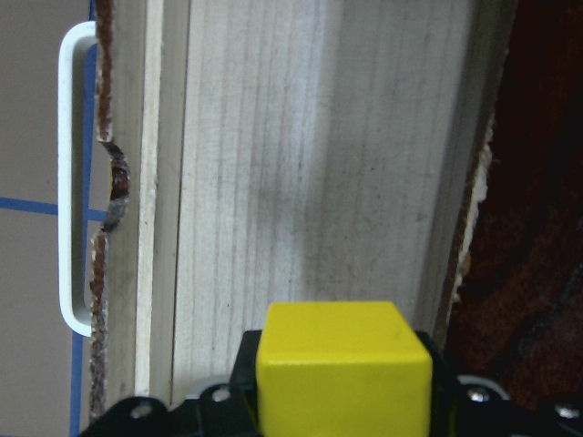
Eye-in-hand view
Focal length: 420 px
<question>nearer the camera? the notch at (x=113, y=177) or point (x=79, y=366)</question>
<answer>the notch at (x=113, y=177)</answer>
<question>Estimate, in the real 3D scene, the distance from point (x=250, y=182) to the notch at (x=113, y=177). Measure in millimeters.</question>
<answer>66 millimeters</answer>
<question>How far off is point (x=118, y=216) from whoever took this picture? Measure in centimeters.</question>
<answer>18.2 centimeters</answer>
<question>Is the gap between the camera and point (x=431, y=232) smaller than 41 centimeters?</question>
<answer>yep</answer>
